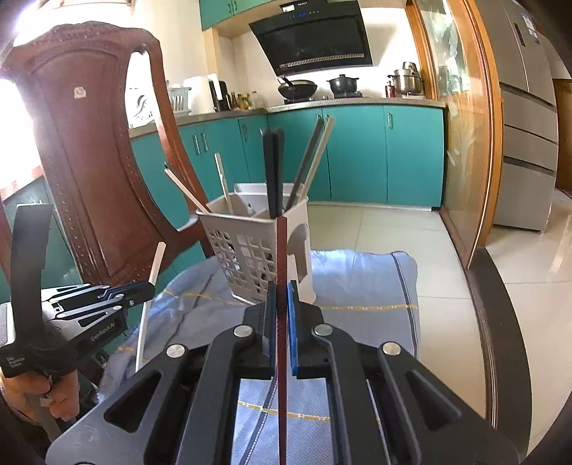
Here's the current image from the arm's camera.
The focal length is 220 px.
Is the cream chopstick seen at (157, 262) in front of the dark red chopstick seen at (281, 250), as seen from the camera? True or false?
false

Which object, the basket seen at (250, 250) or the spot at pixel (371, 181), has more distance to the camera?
spot at pixel (371, 181)

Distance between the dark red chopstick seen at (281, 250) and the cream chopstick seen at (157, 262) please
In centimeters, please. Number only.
15.7

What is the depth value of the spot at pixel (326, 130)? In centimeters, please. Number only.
22.1

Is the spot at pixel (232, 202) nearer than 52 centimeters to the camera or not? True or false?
true

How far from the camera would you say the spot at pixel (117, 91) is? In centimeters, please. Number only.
24.8

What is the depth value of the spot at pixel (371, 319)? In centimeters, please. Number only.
25.5

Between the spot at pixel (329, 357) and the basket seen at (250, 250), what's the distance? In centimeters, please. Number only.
19.7

